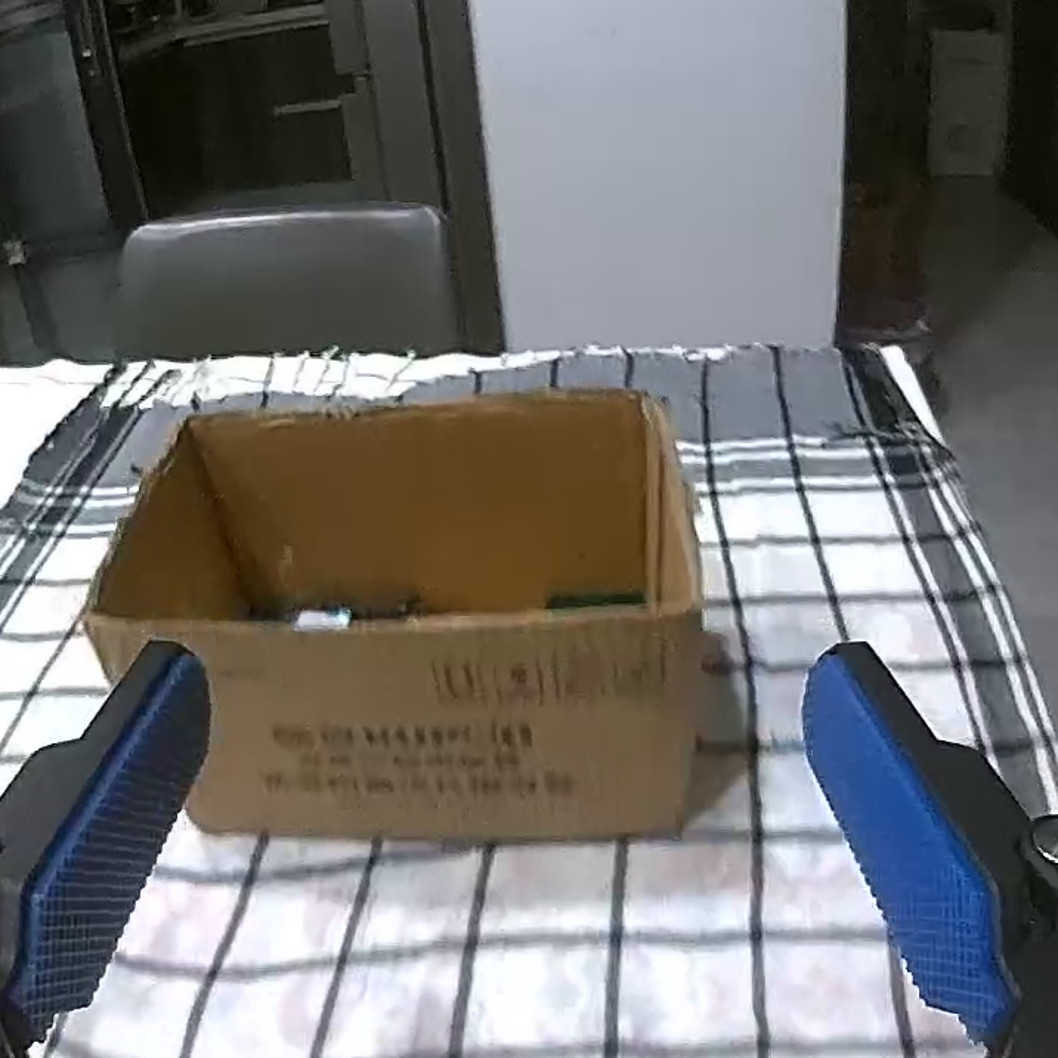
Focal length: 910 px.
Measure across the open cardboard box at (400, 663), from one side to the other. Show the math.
Physical size ~ 20.1 cm
Edges: (392, 404), (407, 840)
Apparent size = sqrt((407 - 392)**2 + (840 - 404)**2) = 436 px
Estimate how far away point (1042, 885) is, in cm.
7.1
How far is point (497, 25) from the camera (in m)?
1.354
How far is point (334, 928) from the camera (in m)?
0.344
